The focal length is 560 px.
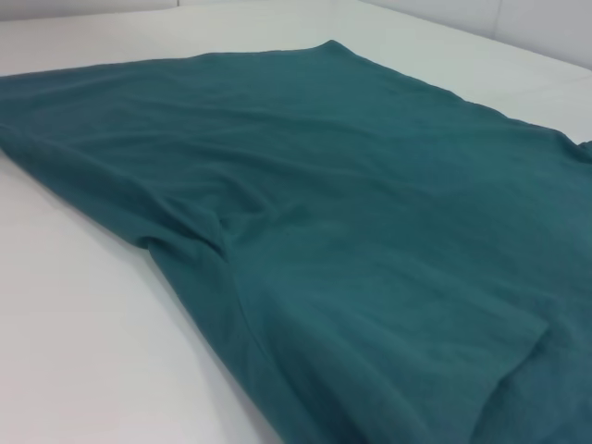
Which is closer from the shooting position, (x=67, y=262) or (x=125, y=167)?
(x=67, y=262)

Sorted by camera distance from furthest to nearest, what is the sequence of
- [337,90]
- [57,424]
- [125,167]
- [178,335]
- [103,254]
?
1. [337,90]
2. [125,167]
3. [103,254]
4. [178,335]
5. [57,424]

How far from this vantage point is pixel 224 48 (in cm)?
80.6

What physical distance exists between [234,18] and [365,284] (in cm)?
75.0

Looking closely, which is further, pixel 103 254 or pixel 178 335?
pixel 103 254

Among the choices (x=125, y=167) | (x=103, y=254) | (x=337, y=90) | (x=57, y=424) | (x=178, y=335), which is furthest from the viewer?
(x=337, y=90)

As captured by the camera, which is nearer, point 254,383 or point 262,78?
point 254,383

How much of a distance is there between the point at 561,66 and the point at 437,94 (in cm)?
29.5

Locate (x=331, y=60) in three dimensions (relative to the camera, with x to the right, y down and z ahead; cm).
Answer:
(5.9, -23.0, 78.7)

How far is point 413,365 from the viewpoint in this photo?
29.1 centimetres

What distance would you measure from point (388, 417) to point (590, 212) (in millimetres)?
295

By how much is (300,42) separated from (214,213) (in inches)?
21.26

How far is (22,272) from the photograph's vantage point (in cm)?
34.7

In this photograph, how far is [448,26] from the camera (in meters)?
1.04

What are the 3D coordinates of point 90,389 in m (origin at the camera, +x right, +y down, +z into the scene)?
(-0.096, 0.079, 0.274)

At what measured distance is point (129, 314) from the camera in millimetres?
322

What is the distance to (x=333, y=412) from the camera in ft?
0.86

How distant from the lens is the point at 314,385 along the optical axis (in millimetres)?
275

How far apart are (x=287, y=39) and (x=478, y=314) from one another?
65.5 centimetres

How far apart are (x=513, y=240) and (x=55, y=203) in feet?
1.10

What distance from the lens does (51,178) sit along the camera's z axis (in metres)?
0.44

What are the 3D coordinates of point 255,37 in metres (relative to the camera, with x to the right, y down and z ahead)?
(-0.052, -0.290, 0.871)

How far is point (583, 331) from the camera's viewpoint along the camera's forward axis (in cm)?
32.8
